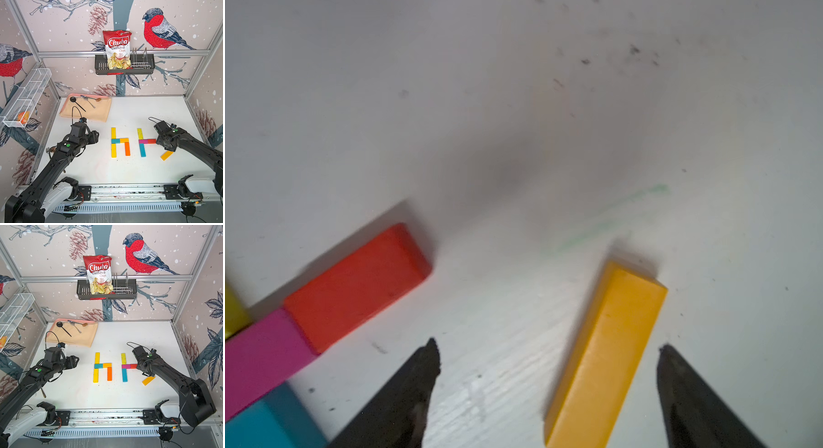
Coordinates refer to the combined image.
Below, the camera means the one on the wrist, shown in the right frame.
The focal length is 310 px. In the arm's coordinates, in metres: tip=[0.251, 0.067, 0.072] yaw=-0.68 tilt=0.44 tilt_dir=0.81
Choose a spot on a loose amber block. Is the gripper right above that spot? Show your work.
Loose amber block: pixel (607, 362)
Going straight down, the gripper lands at: (535, 289)
Gap right in the picture ≈ 0.036 m
Gap up in the picture ≈ -0.030 m
Picture right, in the arm's axes = (cos(yaw), sin(yaw)) = (cos(-0.68), sin(-0.68)) = (0.778, -0.629)
Picture up, in the arm's axes = (-sin(yaw), cos(yaw)) = (0.629, 0.778)
Move = gap right × picture right + gap up × picture up = 0.036 × (0.778, -0.629) + (-0.030) × (0.629, 0.778) = (0.009, -0.046) m
Goal = tip + move = (0.251, 0.067) + (0.009, -0.046) = (0.260, 0.021) m
Length of the move = √(0.009² + (-0.046)²) = 0.047 m
Lined up (within 0.02 m)? 0.047 ≥ 0.02, so no
